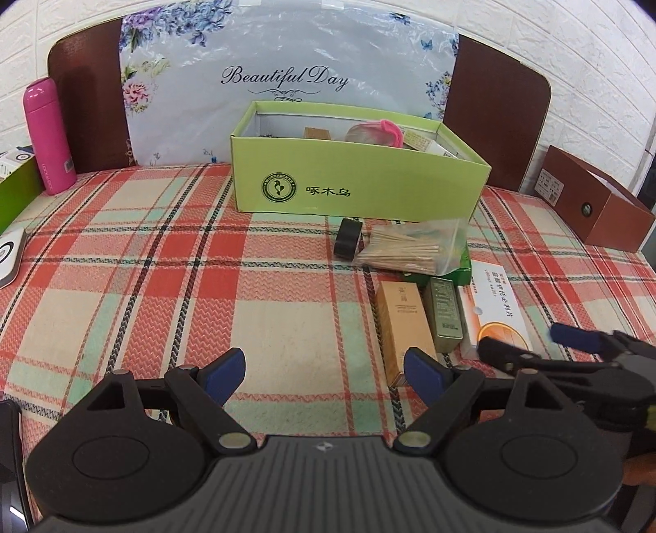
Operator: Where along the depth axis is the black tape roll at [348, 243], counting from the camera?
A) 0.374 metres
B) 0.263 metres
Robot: B
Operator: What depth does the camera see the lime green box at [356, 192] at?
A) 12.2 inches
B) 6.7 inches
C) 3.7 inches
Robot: A
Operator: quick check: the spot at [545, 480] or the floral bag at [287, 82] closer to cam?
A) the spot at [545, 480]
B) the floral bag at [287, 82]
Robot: A
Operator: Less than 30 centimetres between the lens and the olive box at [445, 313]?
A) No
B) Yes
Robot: B
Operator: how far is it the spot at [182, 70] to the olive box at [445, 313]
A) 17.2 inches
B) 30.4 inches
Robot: A
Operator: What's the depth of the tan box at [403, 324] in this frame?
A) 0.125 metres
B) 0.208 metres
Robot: B
